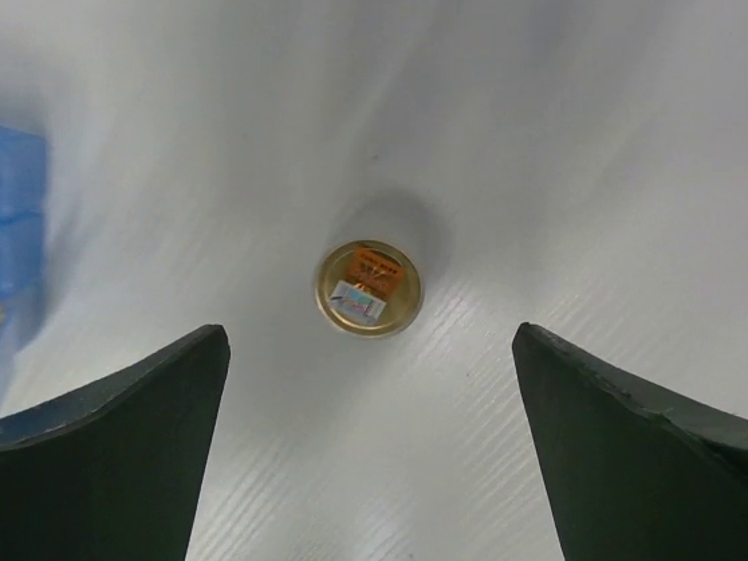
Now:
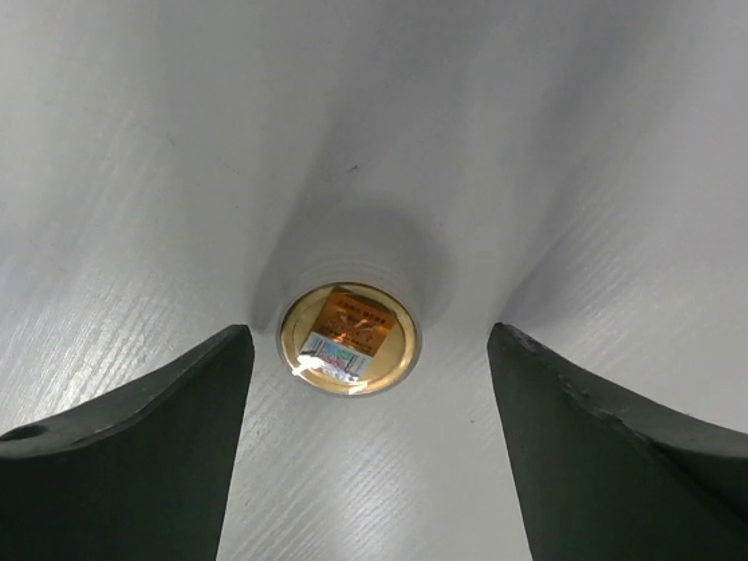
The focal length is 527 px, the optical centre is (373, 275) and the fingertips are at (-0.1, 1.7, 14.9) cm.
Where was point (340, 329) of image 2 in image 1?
[362, 278]
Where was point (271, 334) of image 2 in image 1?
[308, 283]
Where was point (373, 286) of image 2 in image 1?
[388, 244]
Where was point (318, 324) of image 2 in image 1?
[345, 274]
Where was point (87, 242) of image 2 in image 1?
[171, 216]
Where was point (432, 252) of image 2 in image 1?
[433, 224]
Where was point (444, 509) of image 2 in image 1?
[443, 461]
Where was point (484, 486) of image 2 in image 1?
[479, 438]
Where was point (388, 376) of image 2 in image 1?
[397, 320]
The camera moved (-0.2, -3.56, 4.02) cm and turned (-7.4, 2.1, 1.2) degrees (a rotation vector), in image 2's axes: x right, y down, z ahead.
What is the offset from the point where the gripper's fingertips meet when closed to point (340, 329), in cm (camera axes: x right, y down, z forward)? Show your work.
In image 1: (362, 278)
Lens distortion: small
With the camera's turn undone = (362, 278) rotated by (7.4, -2.1, -1.2) degrees = (342, 210)
Shift in y = 210 - 329 = -119 px
Pixels from centre = 210 - 275 = -65 px
Depth = (focal length × move down - pixels from centre × move ahead) / shift = (527 × (-3.56) - (-65) × 4.02) / (-119) = (-1876.12 - (-261.3)) / (-119) = -1614.82 / (-119) = 13.6 cm
Right of the camera = (x - centre x) × depth / focal length = (340 - 373) × 13.6 / 527 = -0.9 cm
Down from the camera = (y - centre y) × depth / focal length = (329 - 275) × 13.6 / 527 = 1.4 cm
Offset = (right, down, depth) - fingertips = (-0.9, 1.4, 13.6) - (-0.1, 1.7, 14.9) = (-0.8, -0.3, -1.3) cm
If I closed now, would that point be between the fingertips? maybe
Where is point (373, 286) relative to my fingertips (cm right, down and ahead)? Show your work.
In image 1: (388, 244)
Lens distortion: small
With the camera's turn undone = (388, 244) rotated by (7.4, -2.1, -1.2) degrees = (367, 175)
Shift in y = 175 - 286 = -111 px
Pixels from centre = 175 - 275 = -100 px
Depth = (focal length × move down - pixels from centre × move ahead) / shift = (527 × (-3.56) - (-100) × 4.02) / (-111) = (-1876.12 - (-402)) / (-111) = -1474.12 / (-111) = 13.3 cm
Right of the camera = (x - centre x) × depth / focal length = (373 - 373) × 13.3 / 527 = 0.0 cm
Down from the camera = (y - centre y) × depth / focal length = (286 - 275) × 13.3 / 527 = 0.3 cm
Offset = (right, down, depth) - fingertips = (0.0, 0.3, 13.3) - (-0.1, 1.7, 14.9) = (0.1, -1.4, -1.6) cm
If I closed now, would that point be between the fingertips? no
